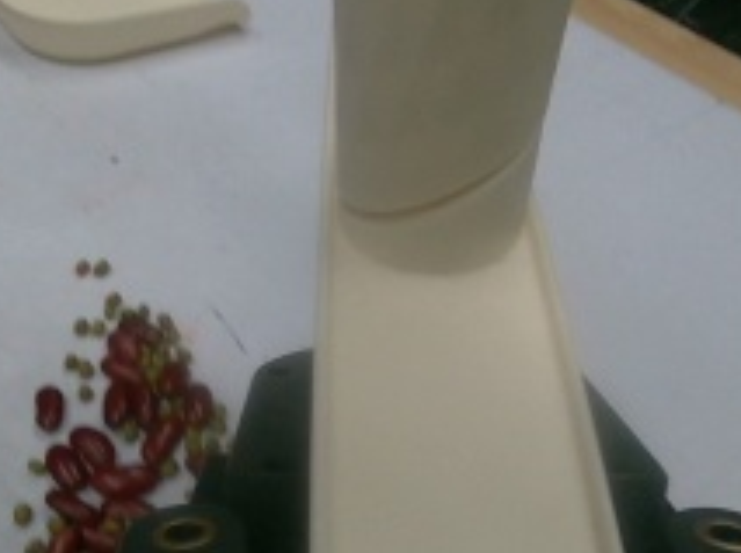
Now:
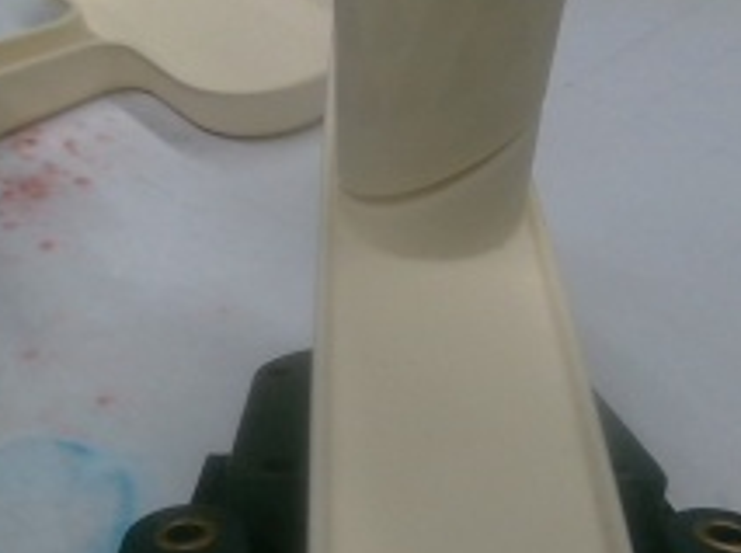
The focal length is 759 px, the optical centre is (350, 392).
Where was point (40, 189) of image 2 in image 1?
out of view
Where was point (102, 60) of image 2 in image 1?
out of view
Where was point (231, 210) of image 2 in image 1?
[25, 111]
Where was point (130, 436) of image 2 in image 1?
out of view
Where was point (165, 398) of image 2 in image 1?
out of view
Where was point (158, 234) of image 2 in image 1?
out of view
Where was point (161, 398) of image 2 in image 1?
out of view
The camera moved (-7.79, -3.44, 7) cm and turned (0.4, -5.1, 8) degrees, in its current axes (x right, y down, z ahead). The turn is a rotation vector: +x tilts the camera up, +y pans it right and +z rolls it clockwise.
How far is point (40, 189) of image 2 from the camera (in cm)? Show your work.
Same point in image 1: out of view, so can't triangulate
Depth ≈ 25.1 cm
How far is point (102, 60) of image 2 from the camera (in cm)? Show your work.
Same point in image 1: out of view, so can't triangulate
Depth ≈ 27.6 cm
